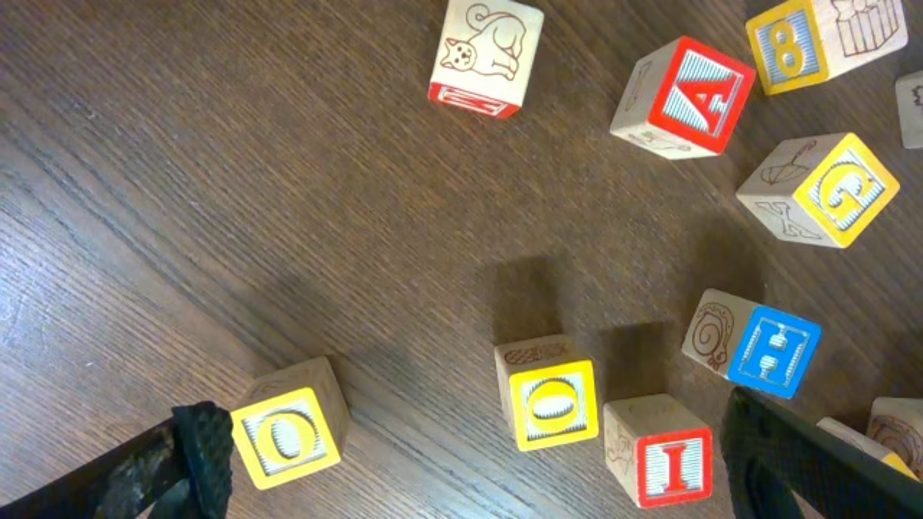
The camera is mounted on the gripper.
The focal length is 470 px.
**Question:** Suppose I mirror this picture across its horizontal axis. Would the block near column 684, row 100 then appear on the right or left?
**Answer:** right

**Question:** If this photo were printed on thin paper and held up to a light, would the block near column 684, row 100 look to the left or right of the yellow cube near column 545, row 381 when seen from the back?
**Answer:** left

